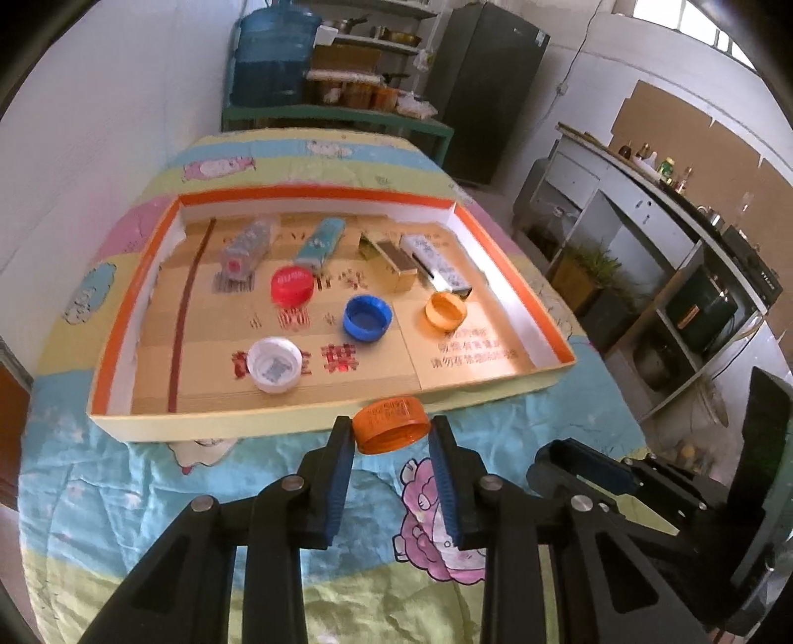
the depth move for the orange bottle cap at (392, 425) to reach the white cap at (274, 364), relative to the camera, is farther
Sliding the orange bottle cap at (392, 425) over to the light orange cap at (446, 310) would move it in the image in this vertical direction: up.
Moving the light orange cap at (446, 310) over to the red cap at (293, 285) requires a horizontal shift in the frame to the left.
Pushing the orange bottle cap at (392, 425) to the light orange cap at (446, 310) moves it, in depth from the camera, farther
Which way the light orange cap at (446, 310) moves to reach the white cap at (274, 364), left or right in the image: left.
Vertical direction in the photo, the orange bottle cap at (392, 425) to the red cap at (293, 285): up.
